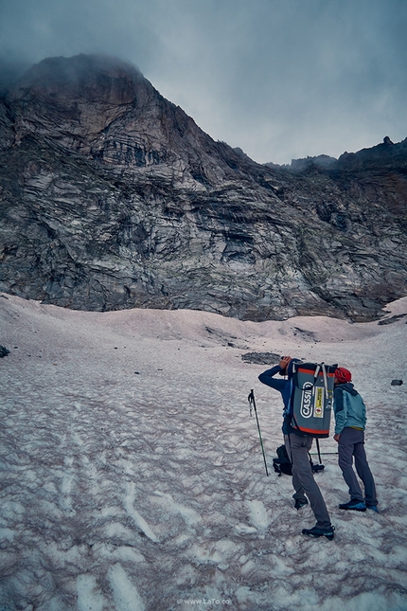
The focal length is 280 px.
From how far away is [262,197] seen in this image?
5428cm

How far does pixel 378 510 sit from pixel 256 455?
2369 mm

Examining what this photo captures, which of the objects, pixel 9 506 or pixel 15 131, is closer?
pixel 9 506

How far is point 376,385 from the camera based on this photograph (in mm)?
12297

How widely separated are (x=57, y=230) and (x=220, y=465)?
139 ft

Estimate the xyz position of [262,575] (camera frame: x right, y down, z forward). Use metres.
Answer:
(0.66, 2.99, 3.07)

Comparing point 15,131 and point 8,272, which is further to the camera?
point 15,131

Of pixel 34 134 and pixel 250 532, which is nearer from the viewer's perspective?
pixel 250 532

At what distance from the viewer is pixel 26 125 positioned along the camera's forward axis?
46.2m

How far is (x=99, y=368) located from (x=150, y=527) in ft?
36.8

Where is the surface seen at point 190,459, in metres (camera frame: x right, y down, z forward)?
(-0.26, 3.20, 5.75)

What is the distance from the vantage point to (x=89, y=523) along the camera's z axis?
150 inches

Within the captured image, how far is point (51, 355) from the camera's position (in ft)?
50.6

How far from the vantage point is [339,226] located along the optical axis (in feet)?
186

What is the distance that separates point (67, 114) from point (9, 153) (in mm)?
15010

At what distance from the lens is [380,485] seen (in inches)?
186

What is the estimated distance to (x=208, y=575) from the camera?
3086 mm

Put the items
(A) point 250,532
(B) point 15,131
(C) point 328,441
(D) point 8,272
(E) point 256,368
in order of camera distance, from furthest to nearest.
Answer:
(B) point 15,131
(D) point 8,272
(E) point 256,368
(C) point 328,441
(A) point 250,532

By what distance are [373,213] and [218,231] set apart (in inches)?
1374

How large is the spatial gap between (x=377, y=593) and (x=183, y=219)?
5009 centimetres

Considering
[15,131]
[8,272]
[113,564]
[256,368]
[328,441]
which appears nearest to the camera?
[113,564]

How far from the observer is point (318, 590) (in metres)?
2.86

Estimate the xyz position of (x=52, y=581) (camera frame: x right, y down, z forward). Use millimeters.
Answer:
(-1571, 2866, 2887)
